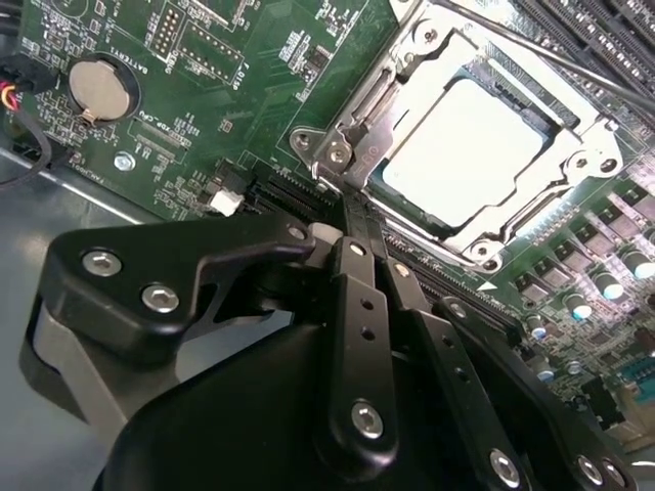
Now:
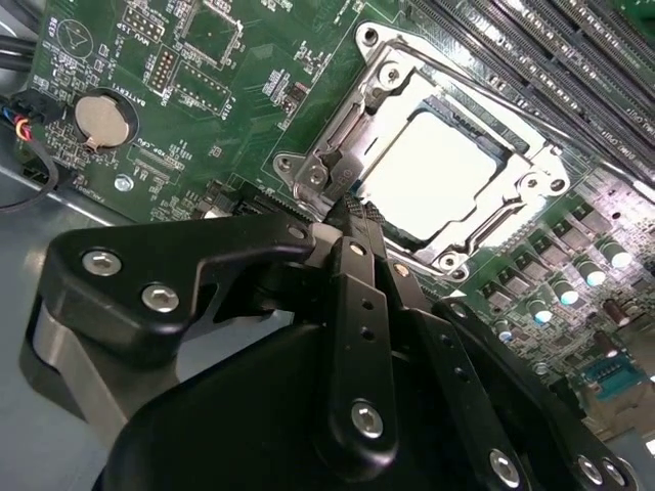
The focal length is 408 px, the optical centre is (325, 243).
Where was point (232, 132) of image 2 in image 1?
[244, 104]
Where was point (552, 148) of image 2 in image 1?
[606, 123]
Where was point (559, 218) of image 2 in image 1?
[606, 203]
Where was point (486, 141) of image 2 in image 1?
[531, 114]
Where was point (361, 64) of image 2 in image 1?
[393, 24]
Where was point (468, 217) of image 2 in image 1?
[505, 201]
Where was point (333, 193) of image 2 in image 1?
[356, 174]
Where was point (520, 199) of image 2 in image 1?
[566, 182]
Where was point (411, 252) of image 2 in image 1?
[441, 240]
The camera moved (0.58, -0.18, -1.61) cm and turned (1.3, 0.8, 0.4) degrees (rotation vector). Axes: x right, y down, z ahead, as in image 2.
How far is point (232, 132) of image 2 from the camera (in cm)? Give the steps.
Same point in image 1: (244, 104)
Lens distortion: small
Without the rotation = (244, 104) rotated by (-1.3, -0.8, -0.4) degrees = (238, 114)
Shift in y = 114 - 132 = -18 px
Pixels from centre = 114 - 243 = -129 px
Depth = (focal length * move down - pixels from centre * move ahead) / shift = (408 * (-0.18) - (-129) * (-1.61)) / (-18) = (-73.44 - 207.69) / (-18) = -281.13 / (-18) = 15.6 cm
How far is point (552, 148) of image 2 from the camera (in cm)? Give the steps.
Same point in image 1: (606, 123)
Lens distortion: small
Without the rotation = (606, 123) rotated by (-1.3, -0.8, -0.4) degrees = (595, 132)
Shift in x = 595 - 552 = 43 px
Pixels from centre = 595 - 325 = 270 px
Depth = (focal length * move right - pixels from centre * move ahead) / shift = (408 * 0.58 - 270 * (-1.61)) / 43 = (236.64 - (-434.7)) / 43 = 671.34 / 43 = 15.6 cm
